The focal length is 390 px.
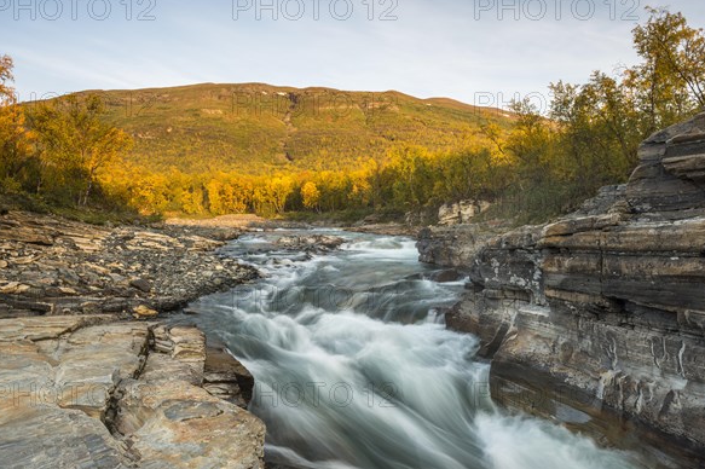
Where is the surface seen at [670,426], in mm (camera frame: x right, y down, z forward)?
(4879, 2941, 6046)

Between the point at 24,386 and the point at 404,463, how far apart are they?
231 inches

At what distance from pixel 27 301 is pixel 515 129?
34.3 m

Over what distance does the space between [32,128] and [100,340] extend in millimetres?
26270

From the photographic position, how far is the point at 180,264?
17.1 meters

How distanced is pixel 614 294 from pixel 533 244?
95.5 inches

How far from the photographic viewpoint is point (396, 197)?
203 feet

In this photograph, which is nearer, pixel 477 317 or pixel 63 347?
pixel 63 347

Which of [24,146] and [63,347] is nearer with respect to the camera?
[63,347]

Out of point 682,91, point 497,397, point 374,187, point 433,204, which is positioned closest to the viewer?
point 497,397

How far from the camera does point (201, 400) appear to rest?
505cm

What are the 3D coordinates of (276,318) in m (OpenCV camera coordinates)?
(-2.48, 2.74, 12.78)

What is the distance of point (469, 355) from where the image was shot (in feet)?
33.0

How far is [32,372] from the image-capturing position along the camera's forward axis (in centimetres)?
511

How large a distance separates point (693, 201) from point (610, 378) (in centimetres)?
341

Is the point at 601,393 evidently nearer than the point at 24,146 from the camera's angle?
Yes

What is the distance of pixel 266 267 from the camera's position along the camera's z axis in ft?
68.3

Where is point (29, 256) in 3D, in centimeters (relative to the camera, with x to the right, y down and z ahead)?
(-1056, 73, 1280)

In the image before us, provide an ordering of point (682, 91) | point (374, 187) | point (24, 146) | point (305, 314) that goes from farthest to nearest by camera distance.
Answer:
1. point (374, 187)
2. point (24, 146)
3. point (682, 91)
4. point (305, 314)

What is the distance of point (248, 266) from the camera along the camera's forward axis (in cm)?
2007

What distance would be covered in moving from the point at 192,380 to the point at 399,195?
54.8 m

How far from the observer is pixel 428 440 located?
7.78 meters

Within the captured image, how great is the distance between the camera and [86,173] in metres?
27.5
